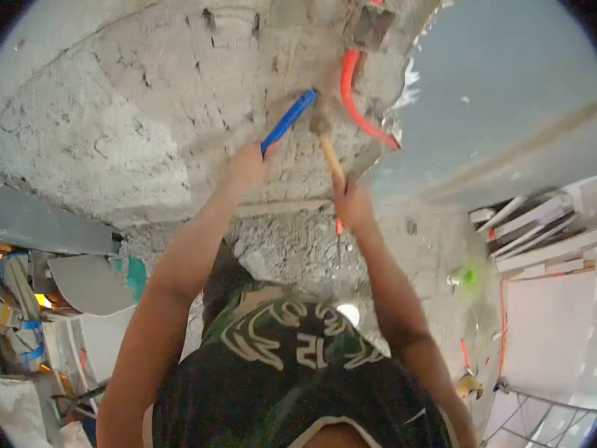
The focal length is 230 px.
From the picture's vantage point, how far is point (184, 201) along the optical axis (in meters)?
1.052

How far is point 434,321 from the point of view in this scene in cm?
159.2

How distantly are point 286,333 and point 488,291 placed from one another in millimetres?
2386

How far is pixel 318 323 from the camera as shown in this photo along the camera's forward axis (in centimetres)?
30.6

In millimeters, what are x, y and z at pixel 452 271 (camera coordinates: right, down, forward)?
(1370, 398, 1676)

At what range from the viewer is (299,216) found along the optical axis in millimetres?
1396

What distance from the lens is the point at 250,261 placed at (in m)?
1.323

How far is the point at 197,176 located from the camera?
814 millimetres

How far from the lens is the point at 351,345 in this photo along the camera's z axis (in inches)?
11.40

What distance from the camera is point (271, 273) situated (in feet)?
4.455

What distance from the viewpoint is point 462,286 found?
1.644 m

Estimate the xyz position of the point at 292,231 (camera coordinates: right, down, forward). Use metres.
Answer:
(-0.033, 0.046, 1.386)

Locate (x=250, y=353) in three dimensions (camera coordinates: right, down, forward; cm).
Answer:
(-5.4, 14.1, 21.9)

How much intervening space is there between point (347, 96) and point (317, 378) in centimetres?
46.2
